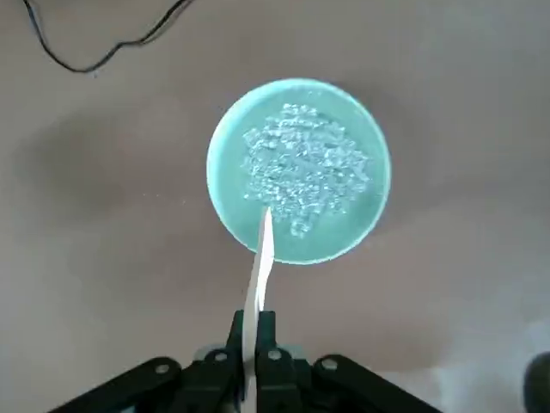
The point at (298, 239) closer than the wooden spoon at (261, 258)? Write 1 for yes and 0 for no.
0
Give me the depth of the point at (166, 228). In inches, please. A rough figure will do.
20 in
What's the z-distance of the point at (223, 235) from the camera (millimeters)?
490 mm
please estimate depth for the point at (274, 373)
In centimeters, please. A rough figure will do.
10 cm
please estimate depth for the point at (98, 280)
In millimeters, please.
563 mm
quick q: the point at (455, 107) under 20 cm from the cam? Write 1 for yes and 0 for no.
0
